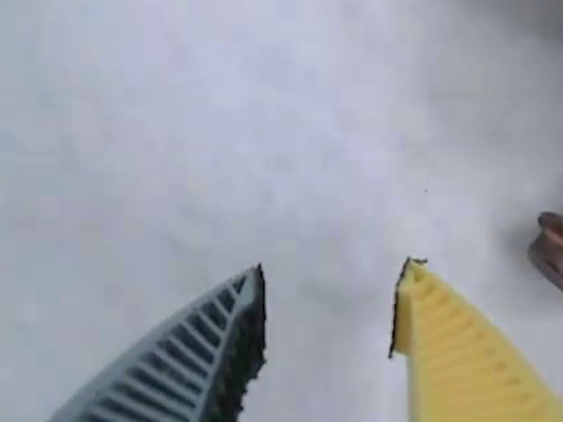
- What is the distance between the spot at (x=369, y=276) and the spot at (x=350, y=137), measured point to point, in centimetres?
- 3.2 cm
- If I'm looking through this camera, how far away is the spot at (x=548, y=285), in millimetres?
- 137 mm
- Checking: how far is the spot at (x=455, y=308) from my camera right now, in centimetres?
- 11.3 cm
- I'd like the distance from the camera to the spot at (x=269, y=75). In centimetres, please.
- 13.9 cm
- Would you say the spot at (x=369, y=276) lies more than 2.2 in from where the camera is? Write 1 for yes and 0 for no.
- 1
